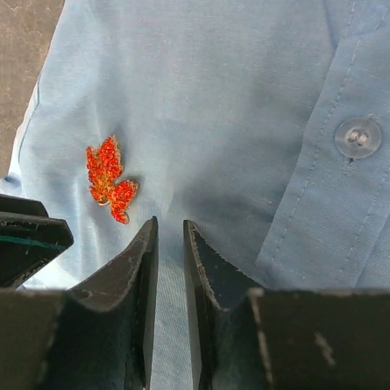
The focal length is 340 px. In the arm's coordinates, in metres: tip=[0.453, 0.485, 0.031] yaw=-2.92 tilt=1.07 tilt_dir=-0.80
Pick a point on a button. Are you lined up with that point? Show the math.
Button: pixel (358, 138)
Spot straight below the gripper: (178, 227)
Error right in the image ≈ 0.075 m
Error up in the image ≈ 0.032 m
Image right, in the arm's axes = (cos(yaw), sin(yaw)) = (cos(-2.92), sin(-2.92)) = (-0.976, -0.220)
Image up, in the arm's axes = (-sin(yaw), cos(yaw)) = (0.220, -0.976)
Move = error right × image right + error up × image up = 0.075 × (-0.976, -0.220) + 0.032 × (0.220, -0.976) = (-0.066, -0.048) m
New position = tip + move = (0.453, 0.485) + (-0.066, -0.048) = (0.387, 0.437) m
Distance to move = √((-0.066)² + (-0.048)²) = 0.082 m
Lined up (within 0.02 m)? 0.082 ≥ 0.02, so no
